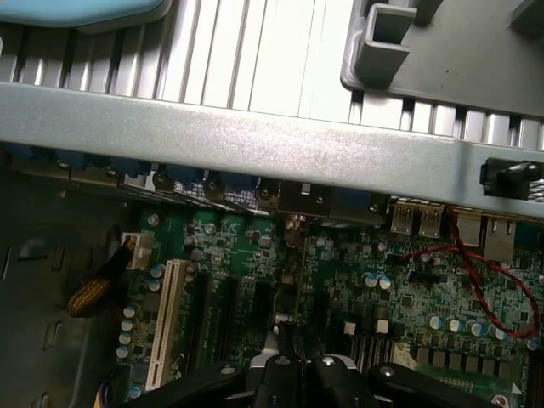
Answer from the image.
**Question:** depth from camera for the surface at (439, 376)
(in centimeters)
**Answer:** Approx. 22.0 centimeters.

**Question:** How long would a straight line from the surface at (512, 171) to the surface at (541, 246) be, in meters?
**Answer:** Approx. 0.191 meters.

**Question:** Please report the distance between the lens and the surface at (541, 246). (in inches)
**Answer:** Approx. 8.7 inches.

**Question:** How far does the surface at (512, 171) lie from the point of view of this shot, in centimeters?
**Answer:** Approx. 7.8 centimeters.

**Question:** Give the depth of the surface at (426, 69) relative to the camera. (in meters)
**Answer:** Approx. 0.250 meters.

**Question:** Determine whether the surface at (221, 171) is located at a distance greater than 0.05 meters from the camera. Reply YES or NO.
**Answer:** YES.

